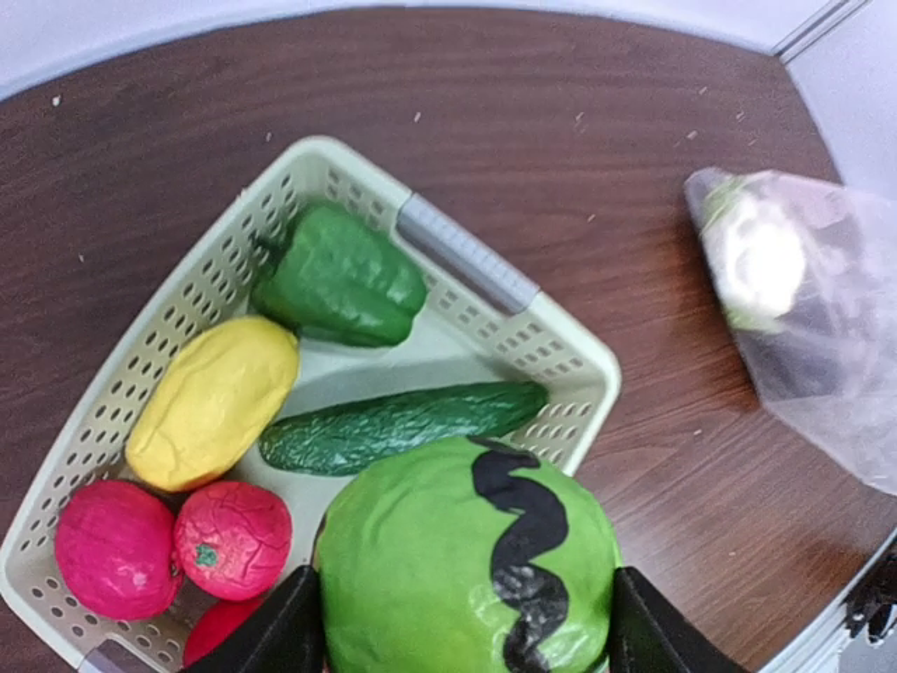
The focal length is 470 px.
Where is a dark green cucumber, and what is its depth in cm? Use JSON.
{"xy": [338, 440], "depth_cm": 23.7}
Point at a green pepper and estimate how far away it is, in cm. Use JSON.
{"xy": [334, 281], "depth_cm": 22.3}
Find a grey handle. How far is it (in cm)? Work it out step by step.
Location: (425, 225)
Endpoints: (402, 209), (530, 303)
Size in the image = sqrt((530 - 402)**2 + (303 - 209)**2) = 159 px
Physical size ~ 7.8 cm
Distance from the camera = focal length * physical size / size in the image = 470 * 7.8 / 159 = 23.1 cm
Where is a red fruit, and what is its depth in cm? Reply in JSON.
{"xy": [117, 561], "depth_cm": 17.0}
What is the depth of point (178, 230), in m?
0.267
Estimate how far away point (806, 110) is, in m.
0.499
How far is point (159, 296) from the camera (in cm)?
18.4
